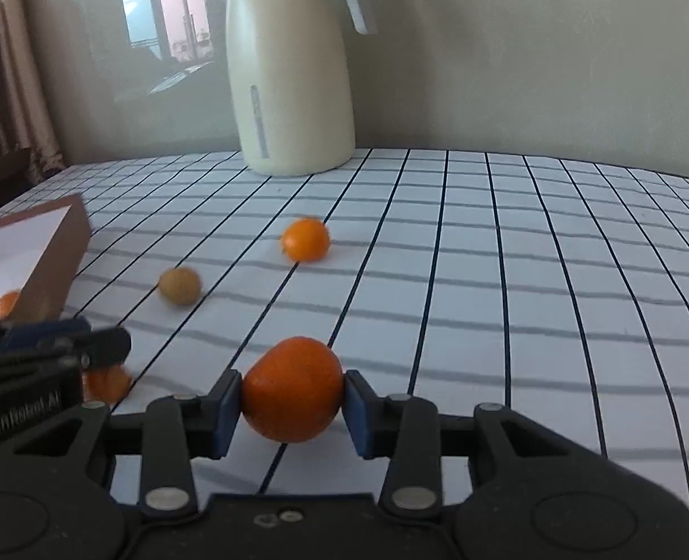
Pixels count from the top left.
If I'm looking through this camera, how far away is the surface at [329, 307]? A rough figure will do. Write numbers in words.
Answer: ten inches
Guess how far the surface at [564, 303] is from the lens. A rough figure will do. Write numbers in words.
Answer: nine inches
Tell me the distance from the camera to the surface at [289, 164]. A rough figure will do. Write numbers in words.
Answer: seventeen inches
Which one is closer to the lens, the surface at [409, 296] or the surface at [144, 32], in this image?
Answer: the surface at [409, 296]
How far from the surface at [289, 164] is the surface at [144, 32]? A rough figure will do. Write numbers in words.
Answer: fifteen inches
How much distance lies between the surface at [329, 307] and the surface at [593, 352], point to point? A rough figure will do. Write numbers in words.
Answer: six inches
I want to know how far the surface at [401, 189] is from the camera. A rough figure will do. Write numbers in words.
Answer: sixteen inches
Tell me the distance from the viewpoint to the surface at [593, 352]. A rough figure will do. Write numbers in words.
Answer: eight inches
